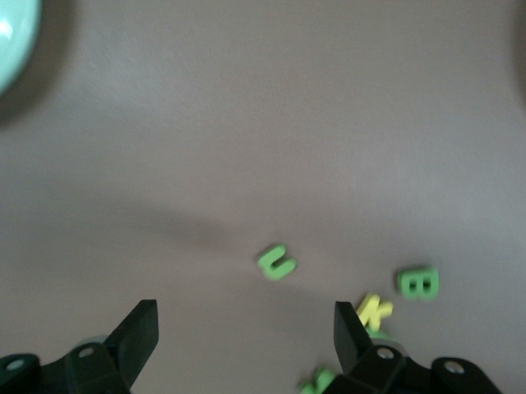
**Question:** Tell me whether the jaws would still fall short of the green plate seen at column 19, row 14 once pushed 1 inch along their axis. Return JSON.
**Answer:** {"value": true}

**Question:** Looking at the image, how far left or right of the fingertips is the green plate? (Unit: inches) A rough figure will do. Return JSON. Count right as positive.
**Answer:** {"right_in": -6}

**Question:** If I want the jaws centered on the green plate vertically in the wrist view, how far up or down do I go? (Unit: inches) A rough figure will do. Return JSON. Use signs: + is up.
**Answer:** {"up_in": 7}

